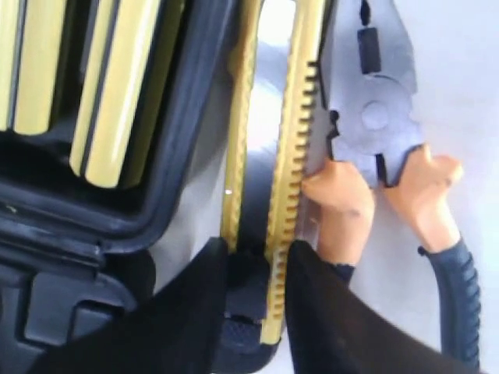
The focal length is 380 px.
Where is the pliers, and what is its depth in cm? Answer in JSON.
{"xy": [378, 148], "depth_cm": 10.9}
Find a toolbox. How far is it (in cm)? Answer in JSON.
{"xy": [94, 167], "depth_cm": 10.2}
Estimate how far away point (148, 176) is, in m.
0.103
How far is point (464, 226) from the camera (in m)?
0.127
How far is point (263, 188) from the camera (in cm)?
11.2
